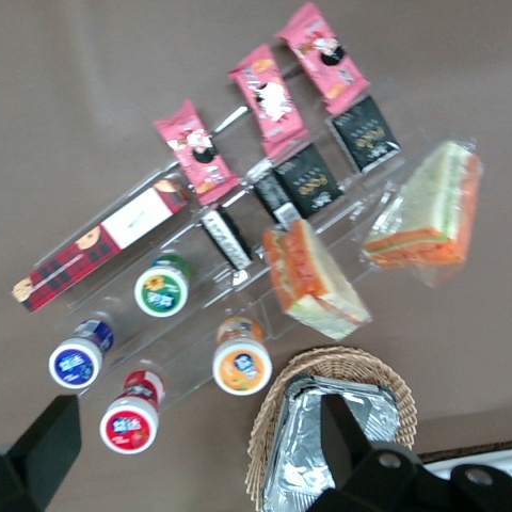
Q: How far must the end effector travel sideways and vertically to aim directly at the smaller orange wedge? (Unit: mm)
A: 81 mm right, 6 mm up
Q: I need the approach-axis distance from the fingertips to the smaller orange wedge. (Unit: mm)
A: 208 mm
